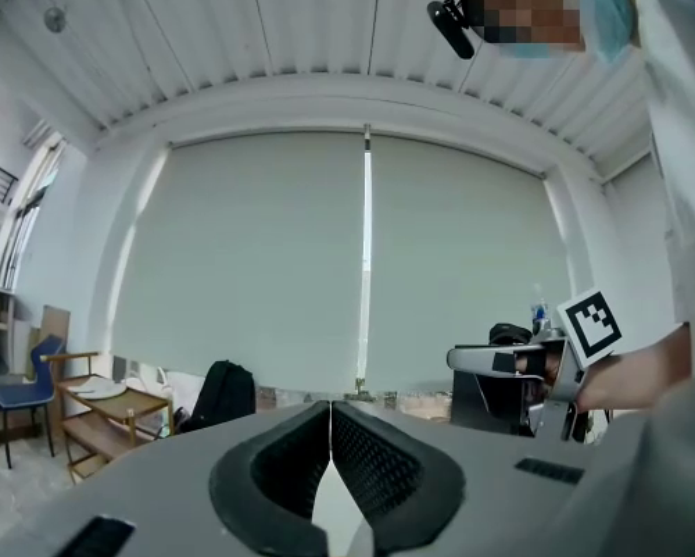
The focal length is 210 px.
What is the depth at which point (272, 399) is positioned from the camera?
3.764ft

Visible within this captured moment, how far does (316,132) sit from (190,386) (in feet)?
6.388

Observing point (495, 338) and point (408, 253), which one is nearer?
point (495, 338)

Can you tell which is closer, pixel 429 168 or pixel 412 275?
pixel 412 275

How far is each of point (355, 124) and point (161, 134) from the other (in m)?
1.675

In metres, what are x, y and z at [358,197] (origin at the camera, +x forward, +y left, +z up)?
(1.307, -0.074, 0.515)

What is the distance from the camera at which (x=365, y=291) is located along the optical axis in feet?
3.759

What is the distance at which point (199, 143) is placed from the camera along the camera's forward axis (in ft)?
4.555

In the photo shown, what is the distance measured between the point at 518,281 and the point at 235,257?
6.061 feet

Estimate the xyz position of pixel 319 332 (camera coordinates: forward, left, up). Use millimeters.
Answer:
(1071, 145, -286)

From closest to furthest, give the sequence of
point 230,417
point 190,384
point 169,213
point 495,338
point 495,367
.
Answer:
point 495,367 < point 495,338 < point 230,417 < point 190,384 < point 169,213

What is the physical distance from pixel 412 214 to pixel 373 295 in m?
0.589

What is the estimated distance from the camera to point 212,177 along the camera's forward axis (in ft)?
4.244

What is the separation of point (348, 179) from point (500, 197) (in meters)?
1.179

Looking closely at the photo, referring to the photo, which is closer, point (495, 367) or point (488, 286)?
point (495, 367)

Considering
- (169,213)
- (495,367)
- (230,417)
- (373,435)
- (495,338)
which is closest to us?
(373,435)

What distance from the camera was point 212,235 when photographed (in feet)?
3.841

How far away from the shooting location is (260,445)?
0.054 m

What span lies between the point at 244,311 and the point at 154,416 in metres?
0.831

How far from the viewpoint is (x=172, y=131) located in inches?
49.84

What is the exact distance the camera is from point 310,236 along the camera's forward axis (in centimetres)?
121.0

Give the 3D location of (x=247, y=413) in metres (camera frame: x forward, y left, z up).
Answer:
(0.826, 0.480, -0.653)

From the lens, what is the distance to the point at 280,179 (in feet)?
4.295
